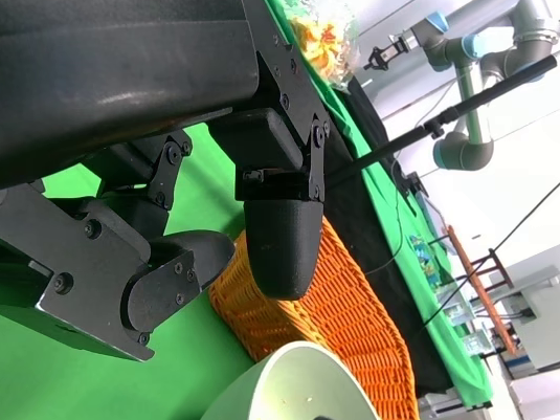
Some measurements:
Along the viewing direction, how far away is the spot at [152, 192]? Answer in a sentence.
The picture puts the spot at [152, 192] at a depth of 0.128 m.
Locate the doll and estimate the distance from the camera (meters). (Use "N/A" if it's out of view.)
N/A
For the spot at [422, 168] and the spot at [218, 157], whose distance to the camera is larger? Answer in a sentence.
Looking at the spot at [422, 168] and the spot at [218, 157], the one further back is the spot at [422, 168].
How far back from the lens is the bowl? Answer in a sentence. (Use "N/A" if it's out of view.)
In camera coordinates, the bowl has a depth of 0.328 m.
